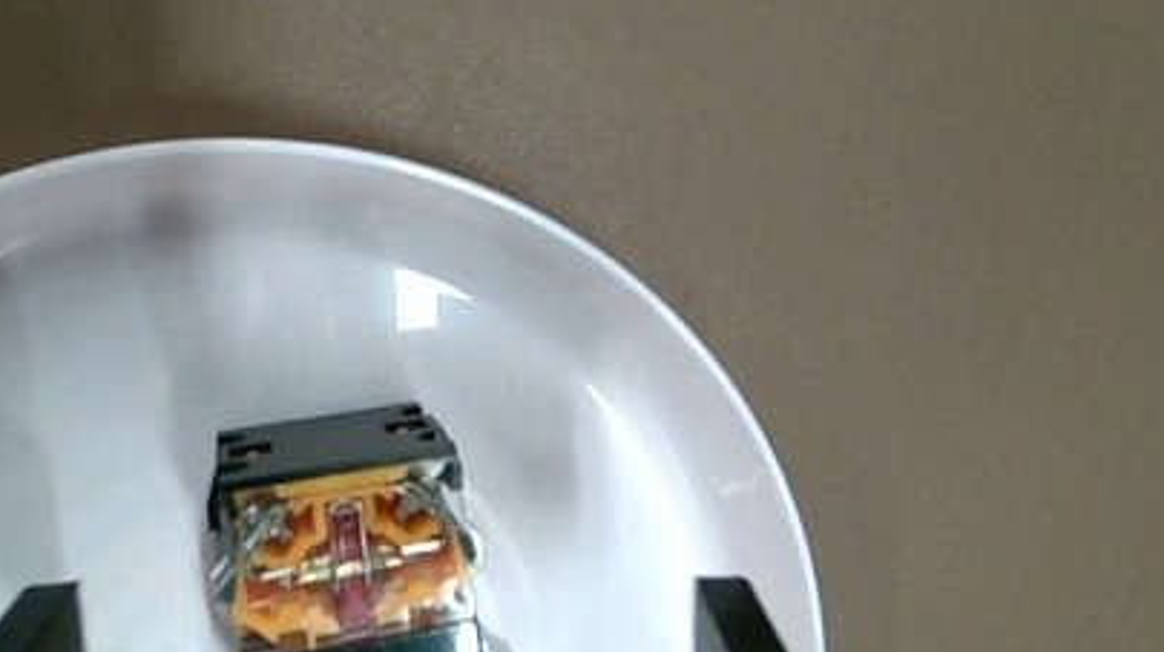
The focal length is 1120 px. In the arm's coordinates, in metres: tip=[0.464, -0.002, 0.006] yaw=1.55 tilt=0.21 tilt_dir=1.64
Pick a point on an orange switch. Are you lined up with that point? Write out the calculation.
Orange switch: pixel (346, 567)
Going straight down, the gripper lands at: (387, 609)
Error right in the image ~ -0.008 m
Error up in the image ~ 0.014 m
Image right, in the arm's axes = (cos(yaw), sin(yaw)) = (cos(1.55), sin(1.55)) = (0.021, 1.000)
Image up, in the arm's axes = (-sin(yaw), cos(yaw)) = (-1.000, 0.021)
Move = error right * image right + error up * image up = -0.008 * (0.021, 1.000) + 0.014 * (-1.000, 0.021) = (-0.014, -0.008) m
New position = tip + move = (0.464, -0.002) + (-0.014, -0.008) = (0.450, -0.010) m
Distance to move = sqrt((-0.014)**2 + (-0.008)**2) = 0.016 m
Lined up (within 0.02 m)? 0.016 < 0.02, so yes
